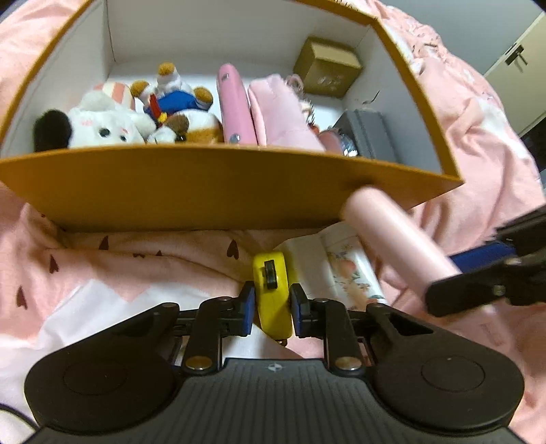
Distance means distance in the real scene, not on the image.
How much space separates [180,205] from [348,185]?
3.86 inches

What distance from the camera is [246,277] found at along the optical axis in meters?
0.20

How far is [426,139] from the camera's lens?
179 millimetres

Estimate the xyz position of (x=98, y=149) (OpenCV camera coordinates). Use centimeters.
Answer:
(-6.8, -3.0, 7.7)

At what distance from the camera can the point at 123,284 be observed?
0.15 m

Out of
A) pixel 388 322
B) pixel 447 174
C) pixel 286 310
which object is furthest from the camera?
pixel 447 174

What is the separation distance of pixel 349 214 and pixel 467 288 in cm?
8.0

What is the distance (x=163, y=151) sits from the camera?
0.09 meters

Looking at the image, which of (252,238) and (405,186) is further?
(252,238)

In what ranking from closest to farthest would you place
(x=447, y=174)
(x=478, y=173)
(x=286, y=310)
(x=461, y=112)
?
(x=286, y=310) < (x=447, y=174) < (x=478, y=173) < (x=461, y=112)

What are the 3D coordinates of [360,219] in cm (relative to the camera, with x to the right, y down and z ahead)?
(4.9, -0.5, 14.0)

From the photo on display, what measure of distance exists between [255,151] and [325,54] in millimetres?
216

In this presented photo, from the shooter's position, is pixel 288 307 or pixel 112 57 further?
pixel 112 57

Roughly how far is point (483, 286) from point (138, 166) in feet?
0.53

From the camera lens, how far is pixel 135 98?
191 mm

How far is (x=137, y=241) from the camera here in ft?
0.57

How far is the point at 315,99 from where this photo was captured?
27.5 centimetres

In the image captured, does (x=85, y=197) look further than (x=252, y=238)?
No

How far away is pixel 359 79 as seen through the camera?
0.26 m

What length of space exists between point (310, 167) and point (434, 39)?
117.5cm

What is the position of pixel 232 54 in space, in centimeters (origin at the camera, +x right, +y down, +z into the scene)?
(-5.1, -21.0, 25.3)

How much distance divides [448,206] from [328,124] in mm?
157

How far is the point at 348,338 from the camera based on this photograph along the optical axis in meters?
0.07
